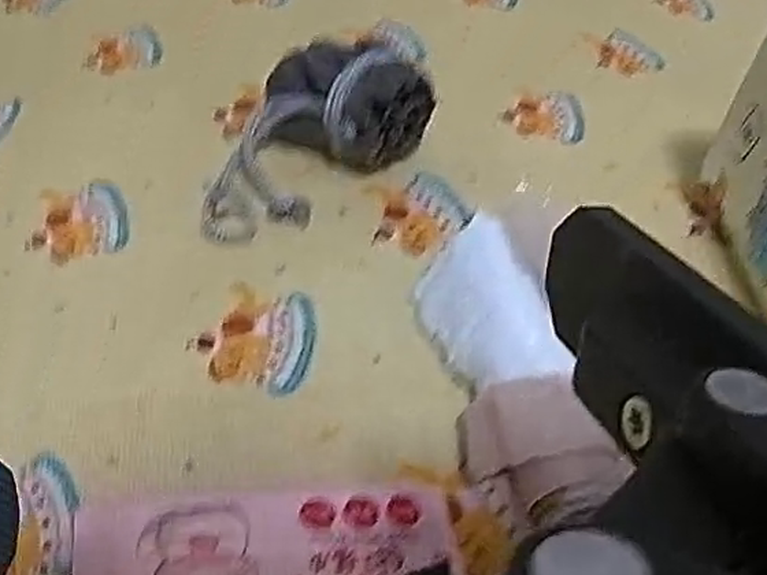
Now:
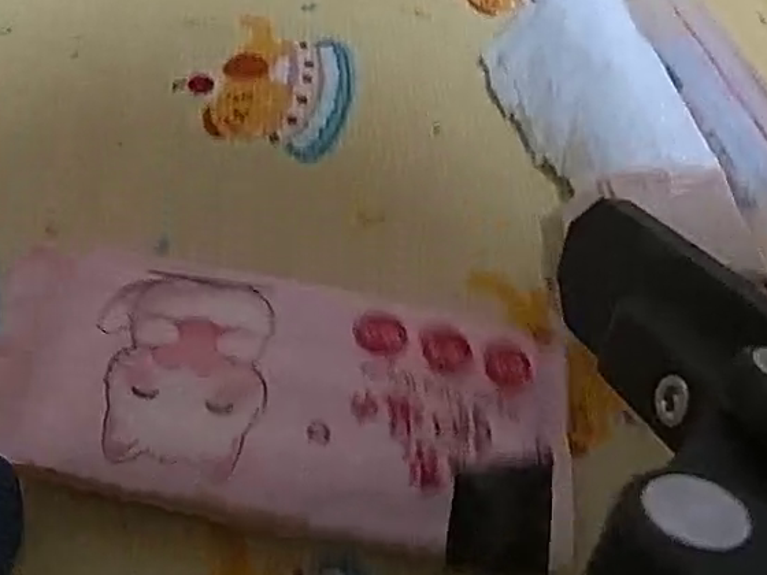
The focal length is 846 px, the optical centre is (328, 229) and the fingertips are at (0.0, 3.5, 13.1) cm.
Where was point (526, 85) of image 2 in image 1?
[441, 319]
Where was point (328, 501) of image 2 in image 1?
out of view
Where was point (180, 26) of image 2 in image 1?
[186, 296]
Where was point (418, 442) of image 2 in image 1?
out of view
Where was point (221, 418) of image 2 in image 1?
out of view
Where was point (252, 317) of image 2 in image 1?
[235, 526]
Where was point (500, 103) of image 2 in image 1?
[424, 331]
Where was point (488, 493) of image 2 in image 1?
out of view
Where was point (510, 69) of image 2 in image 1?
[429, 306]
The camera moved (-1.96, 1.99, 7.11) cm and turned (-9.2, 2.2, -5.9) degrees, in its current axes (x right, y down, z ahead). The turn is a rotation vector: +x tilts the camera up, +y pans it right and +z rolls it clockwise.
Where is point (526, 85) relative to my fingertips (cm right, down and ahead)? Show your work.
In image 1: (441, 319)
Lens distortion: small
Without the rotation = (441, 319) rotated by (9.2, -2.2, 5.9) degrees = (405, 192)
Shift in x = 405 − 526 = -121 px
Pixels from centre = 405 − 328 = 77 px
Depth = (focal length × move right − pixels from centre × move ahead) / shift = (846 × (-1.96) − 77 × 7.11) / (-121) = (-1658.16 − 547.47) / (-121) = -2205.63 / (-121) = 18.2 cm
Right of the camera = (x − centre x) × depth / focal length = (526 − 328) × 18.2 / 846 = 4.3 cm
Down from the camera = (y − centre y) × depth / focal length = (85 − 229) × 18.2 / 846 = -3.1 cm
From the fingertips = (right, down, depth) − fingertips = (4.3, -3.1, 18.2) − (0.0, 3.5, 13.1) = (4.3, -6.6, 5.1) cm
Is that point where the fingertips would close? no
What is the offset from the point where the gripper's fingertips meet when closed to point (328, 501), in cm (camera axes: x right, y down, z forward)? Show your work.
In image 1: out of view, so can't triangulate
Estimated depth ≈ 11.4 cm
Right of the camera = (x − centre x) × depth / focal length = (328 − 328) × 11.4 / 846 = 0.0 cm
Down from the camera = (y − centre y) × depth / focal length = (501 − 229) × 11.4 / 846 = 3.7 cm
From the fingertips = (right, down, depth) − fingertips = (0.0, 3.7, 11.4) − (0.0, 3.5, 13.1) = (0.0, 0.2, -1.7) cm
Is that point where the fingertips would close? yes
